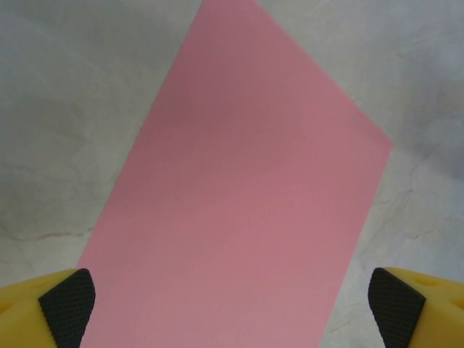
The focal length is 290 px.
Q1. Distance, please: fingertips to the pink paper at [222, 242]. In centimetres, please.
A1. My estimate: 6 centimetres.

